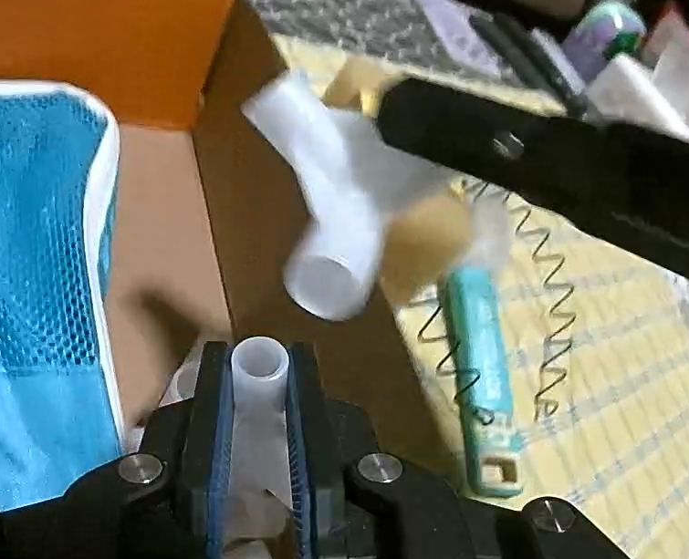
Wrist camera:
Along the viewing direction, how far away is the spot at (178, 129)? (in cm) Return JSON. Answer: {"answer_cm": 28.6}
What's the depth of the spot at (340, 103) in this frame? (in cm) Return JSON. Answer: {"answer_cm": 27.2}
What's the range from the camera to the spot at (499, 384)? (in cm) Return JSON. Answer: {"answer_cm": 28.3}
